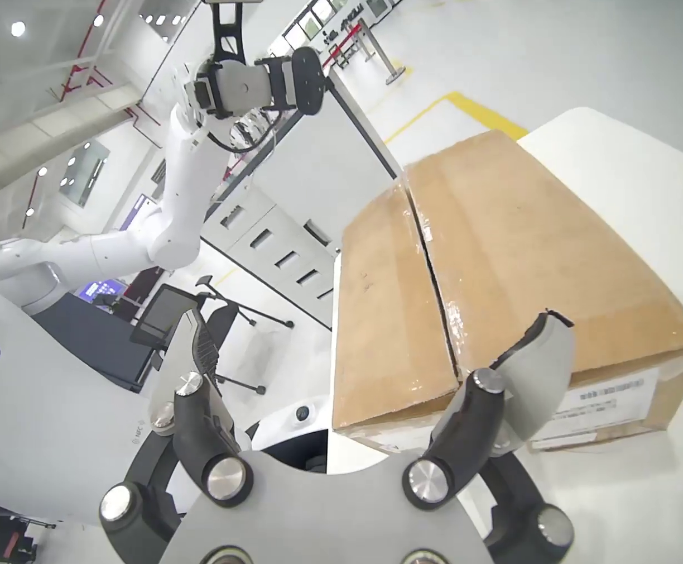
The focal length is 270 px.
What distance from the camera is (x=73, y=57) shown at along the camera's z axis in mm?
3338

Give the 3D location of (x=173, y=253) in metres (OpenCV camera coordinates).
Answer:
(-0.334, -0.049, 0.526)

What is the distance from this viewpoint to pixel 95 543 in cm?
181.9

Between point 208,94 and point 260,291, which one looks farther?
point 260,291

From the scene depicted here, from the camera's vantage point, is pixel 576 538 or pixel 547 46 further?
pixel 547 46

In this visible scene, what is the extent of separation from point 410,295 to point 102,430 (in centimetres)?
48.2

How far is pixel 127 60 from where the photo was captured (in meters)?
3.773

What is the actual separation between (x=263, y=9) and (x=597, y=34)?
13.017 ft

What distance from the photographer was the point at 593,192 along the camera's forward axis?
36.5cm

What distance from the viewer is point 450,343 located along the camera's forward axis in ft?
0.655

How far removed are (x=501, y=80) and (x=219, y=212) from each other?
6.513 feet

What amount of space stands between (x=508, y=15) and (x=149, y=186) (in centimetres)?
513.9

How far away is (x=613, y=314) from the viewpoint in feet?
0.477

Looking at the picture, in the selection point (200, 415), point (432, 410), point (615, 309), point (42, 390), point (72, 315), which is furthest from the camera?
point (72, 315)

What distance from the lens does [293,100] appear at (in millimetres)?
294

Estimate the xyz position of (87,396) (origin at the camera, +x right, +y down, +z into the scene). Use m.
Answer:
(-0.386, 0.175, 0.384)

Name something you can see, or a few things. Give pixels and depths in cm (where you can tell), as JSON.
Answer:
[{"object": "box", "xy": [484, 263], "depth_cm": 21.5}, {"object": "white label", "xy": [606, 409]}]

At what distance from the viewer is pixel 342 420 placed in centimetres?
22.0
